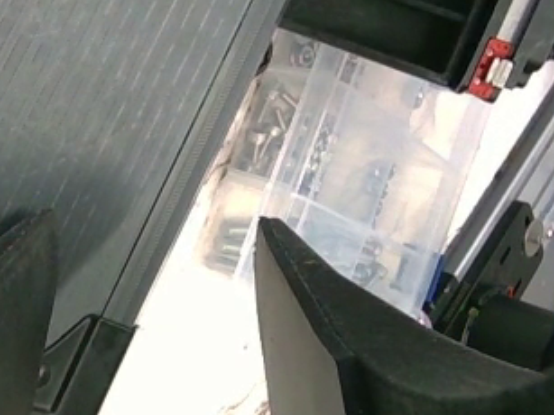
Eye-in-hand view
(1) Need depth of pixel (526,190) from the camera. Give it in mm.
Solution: 560 millimetres
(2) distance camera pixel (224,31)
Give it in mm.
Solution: 166 millimetres
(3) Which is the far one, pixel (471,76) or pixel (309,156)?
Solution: pixel (309,156)
